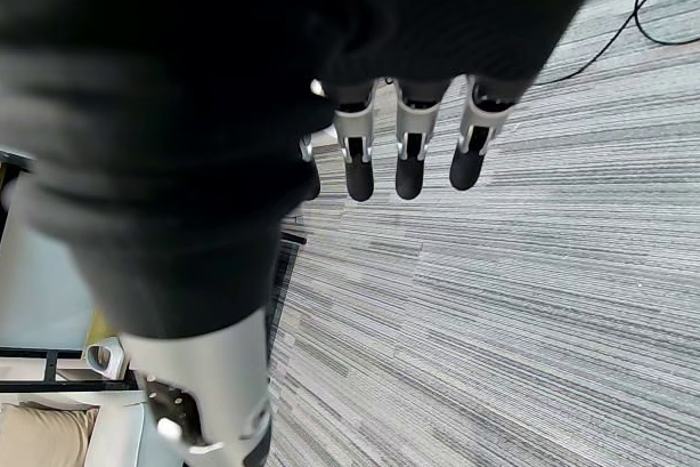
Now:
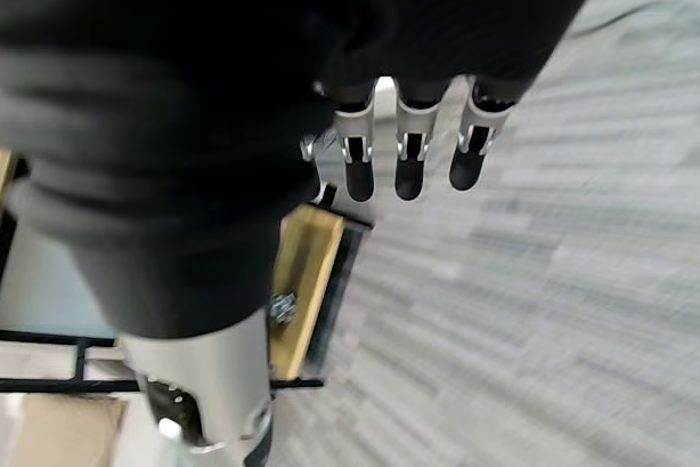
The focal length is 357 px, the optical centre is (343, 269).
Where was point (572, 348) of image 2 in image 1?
[427, 327]
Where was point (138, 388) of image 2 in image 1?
[97, 386]
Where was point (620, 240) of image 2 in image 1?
[454, 243]
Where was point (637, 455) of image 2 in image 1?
[462, 400]
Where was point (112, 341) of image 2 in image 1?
[80, 353]
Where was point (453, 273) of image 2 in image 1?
[359, 276]
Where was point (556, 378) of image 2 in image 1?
[418, 350]
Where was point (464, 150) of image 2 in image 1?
on the gripper
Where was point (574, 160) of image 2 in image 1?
[429, 185]
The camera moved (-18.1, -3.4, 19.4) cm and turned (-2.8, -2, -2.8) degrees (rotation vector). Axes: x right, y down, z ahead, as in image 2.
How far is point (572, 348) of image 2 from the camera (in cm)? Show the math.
Same point in image 1: (427, 327)
Lens distortion: small
With the camera's turn undone = (427, 327) rotated by (2.8, 2, 2.8) degrees = (437, 314)
Disparity in x = 437 - 572 = -135 px
Pixels from centre = 437 - 343 = 94 px
Depth = (focal length * move right - pixels from centre * move ahead) / disparity = (357 * (-18.1) - 94 * 19.4) / (-135) = (-6461.7 - 1823.6) / (-135) = -8285.3 / (-135) = 61.4 cm
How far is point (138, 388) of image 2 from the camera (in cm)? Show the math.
Same point in image 1: (97, 386)
Lens distortion: small
With the camera's turn undone = (97, 386) rotated by (2.8, 2, 2.8) degrees = (113, 353)
Disparity in y = 353 - 388 = -35 px
Pixels from centre = 353 - 269 = 84 px
Depth = (focal length * move down - pixels from centre * move ahead) / disparity = (357 * (-3.4) - 84 * 19.4) / (-35) = (-1213.8 - 1629.6) / (-35) = -2843.4 / (-35) = 81.2 cm
